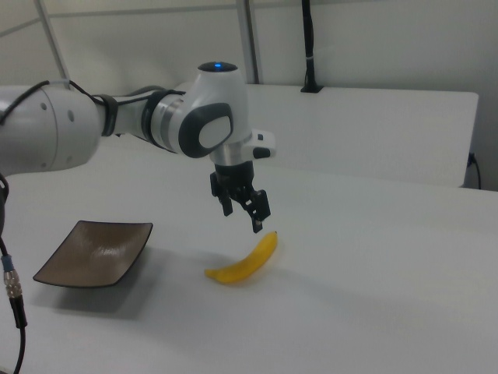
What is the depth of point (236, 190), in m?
0.94
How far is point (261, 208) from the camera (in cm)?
91.3
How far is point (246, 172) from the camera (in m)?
0.90
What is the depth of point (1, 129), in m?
0.53
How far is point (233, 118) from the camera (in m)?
0.82
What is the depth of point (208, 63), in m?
0.81
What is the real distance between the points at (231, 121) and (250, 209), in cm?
20.6
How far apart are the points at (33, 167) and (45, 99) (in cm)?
8.5
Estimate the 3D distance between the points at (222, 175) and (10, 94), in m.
0.43
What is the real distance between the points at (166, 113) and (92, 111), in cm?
16.8
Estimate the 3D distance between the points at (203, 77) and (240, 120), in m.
0.10
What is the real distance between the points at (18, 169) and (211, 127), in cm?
30.3
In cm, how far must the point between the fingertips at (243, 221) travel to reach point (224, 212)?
4.7
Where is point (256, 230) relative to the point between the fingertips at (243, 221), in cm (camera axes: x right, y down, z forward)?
2.7, 1.5, -3.9
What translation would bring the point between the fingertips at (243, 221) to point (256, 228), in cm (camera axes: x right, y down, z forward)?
2.7, 1.1, -4.1
